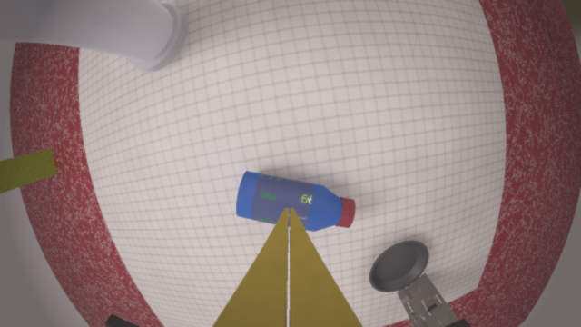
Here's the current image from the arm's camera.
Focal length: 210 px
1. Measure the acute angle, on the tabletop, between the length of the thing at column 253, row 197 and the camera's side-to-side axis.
11 deg
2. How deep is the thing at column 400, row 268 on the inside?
0.011 m
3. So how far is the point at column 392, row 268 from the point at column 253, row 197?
0.213 m
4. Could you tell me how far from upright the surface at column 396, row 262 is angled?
90 deg
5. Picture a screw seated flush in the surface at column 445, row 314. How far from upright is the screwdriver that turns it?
90 deg
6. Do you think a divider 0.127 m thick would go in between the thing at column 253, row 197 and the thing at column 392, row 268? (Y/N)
N
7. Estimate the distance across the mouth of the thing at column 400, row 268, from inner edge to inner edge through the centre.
0.081 m
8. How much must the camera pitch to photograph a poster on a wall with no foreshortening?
79 deg
